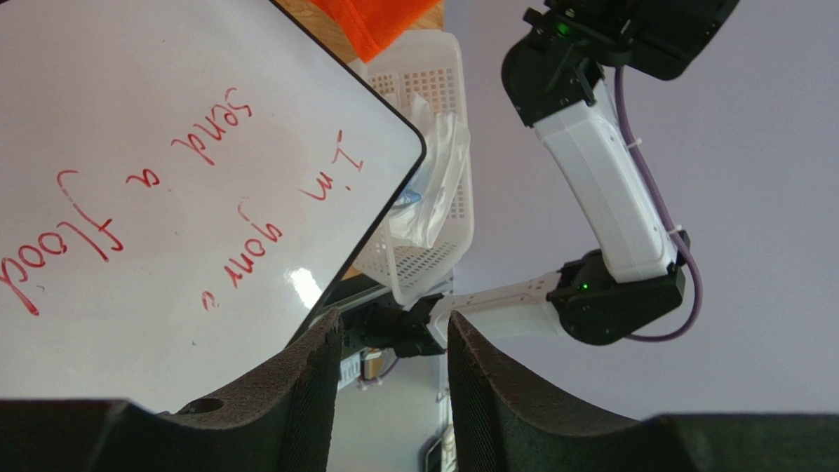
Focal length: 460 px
Prompt: Please estimate how far the whiteboard at (x=179, y=162) lies ahead of the gripper tips along its pointing axis. I need it in cm. Round it.
Response: 18

Prompt: Is the whiteboard at (x=179, y=162) left or right of the robot hand?
Response: left

